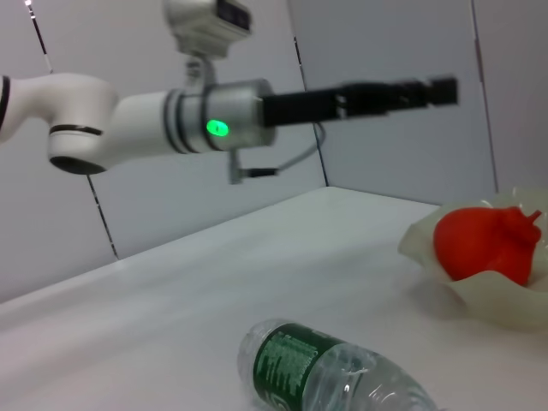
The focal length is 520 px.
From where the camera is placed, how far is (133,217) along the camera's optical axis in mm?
851

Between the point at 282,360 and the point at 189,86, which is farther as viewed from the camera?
the point at 189,86

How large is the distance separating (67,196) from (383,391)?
2.130 feet

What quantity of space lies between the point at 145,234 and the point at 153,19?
34.2 centimetres

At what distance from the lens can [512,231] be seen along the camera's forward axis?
17.53 inches

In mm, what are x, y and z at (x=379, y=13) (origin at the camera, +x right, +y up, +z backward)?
(132, 257, -693)

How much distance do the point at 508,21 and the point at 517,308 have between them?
0.305m

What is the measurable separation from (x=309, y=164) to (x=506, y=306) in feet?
1.990

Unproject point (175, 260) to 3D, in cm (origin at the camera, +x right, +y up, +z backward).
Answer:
(-15.5, -8.0, -76.8)

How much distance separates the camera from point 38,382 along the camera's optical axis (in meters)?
0.505

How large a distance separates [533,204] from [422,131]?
211 millimetres

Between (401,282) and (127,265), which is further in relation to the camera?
(127,265)

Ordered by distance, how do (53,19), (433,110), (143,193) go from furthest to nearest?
(143,193)
(53,19)
(433,110)

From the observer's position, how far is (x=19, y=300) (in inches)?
30.10

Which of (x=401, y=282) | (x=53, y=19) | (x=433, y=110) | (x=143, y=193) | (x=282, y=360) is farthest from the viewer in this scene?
(x=143, y=193)

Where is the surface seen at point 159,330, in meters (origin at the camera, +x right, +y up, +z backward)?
(-0.128, -0.131, -0.553)

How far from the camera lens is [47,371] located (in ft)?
1.712

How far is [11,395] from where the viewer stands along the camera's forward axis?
492mm

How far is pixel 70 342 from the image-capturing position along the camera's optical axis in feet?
1.896

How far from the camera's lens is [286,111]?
42.5 centimetres

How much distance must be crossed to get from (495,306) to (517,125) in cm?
24.7

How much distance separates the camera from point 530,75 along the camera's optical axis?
52.9cm

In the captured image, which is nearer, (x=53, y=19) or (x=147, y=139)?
(x=147, y=139)
